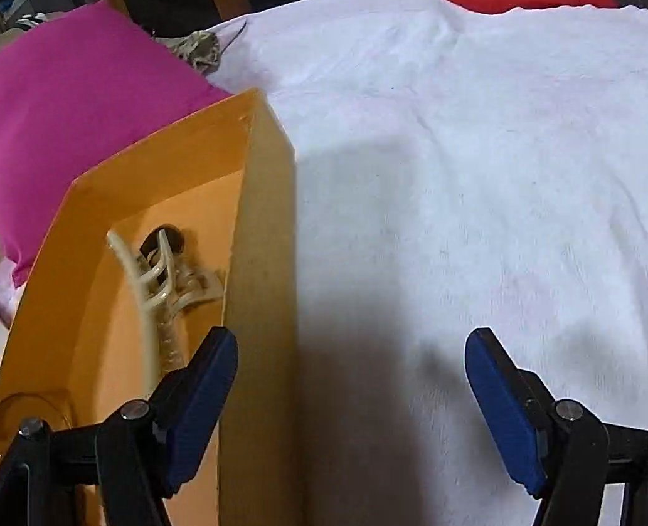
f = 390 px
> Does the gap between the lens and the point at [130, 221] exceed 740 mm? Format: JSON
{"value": false}
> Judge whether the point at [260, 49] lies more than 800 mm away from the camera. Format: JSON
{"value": false}
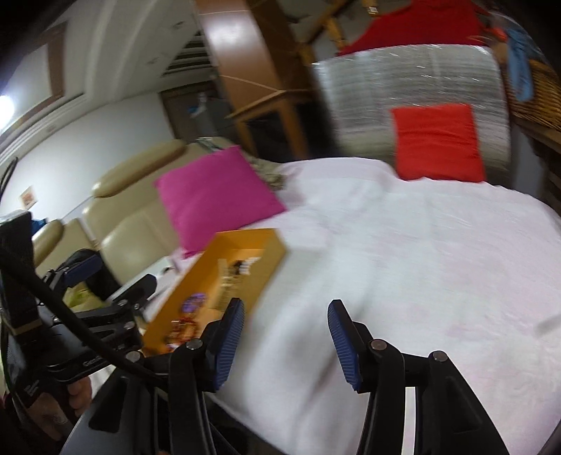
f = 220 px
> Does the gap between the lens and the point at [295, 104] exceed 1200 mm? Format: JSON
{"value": false}
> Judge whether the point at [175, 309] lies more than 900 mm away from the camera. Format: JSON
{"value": false}
